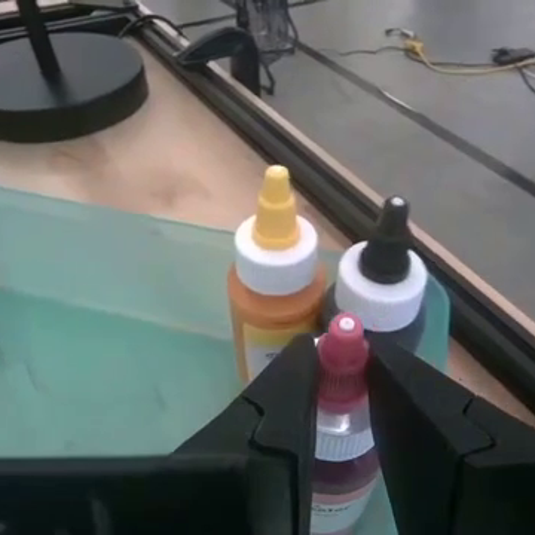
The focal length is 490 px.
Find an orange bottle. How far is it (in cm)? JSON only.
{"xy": [278, 275], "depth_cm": 15.1}
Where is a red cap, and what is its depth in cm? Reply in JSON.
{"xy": [344, 348], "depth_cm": 10.1}
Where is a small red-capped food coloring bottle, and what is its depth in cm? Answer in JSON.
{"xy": [347, 461], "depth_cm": 11.9}
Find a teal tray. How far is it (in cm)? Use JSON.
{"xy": [23, 318], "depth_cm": 25.0}
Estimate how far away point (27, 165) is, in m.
0.348
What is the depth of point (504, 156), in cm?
186.1
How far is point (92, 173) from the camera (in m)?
0.342
